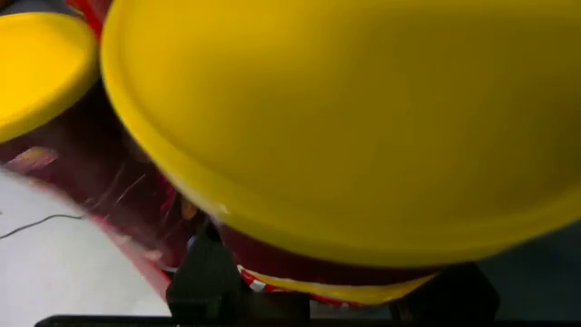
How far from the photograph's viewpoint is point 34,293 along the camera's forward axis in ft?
3.927

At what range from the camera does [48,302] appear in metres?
1.182

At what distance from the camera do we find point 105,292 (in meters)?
1.184

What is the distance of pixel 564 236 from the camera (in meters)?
0.269

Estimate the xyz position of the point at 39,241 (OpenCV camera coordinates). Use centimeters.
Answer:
(-109.4, 32.7, 129.8)

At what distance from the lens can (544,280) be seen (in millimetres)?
252

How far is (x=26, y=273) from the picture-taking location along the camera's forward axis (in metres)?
1.234

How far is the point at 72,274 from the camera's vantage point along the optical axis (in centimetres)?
122.7

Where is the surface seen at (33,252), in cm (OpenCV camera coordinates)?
(-110.3, 36.9, 127.8)

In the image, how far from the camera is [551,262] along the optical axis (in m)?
0.258

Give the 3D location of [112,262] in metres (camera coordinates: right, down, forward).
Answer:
(-0.737, 0.399, 1.233)

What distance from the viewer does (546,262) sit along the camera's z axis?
258 mm
